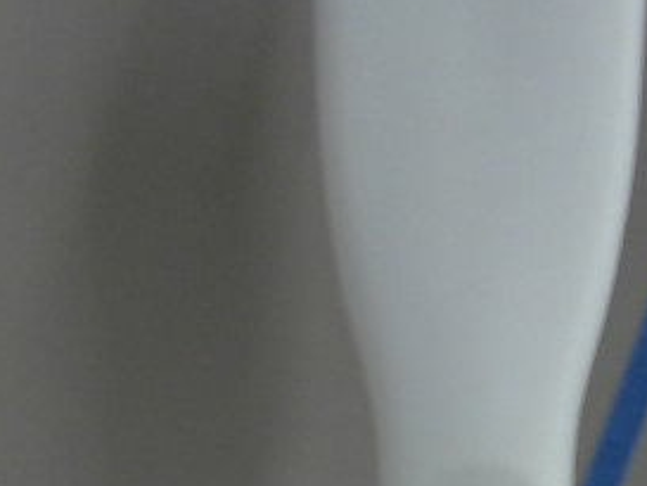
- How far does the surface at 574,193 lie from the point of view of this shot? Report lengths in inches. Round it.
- roughly 6 in
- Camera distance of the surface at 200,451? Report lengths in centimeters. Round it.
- roughly 30 cm
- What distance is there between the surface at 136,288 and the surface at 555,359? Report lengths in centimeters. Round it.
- roughly 16 cm
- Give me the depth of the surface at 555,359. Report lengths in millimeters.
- roughly 155 mm
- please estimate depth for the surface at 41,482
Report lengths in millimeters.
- roughly 299 mm
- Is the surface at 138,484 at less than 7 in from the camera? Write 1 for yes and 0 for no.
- 0
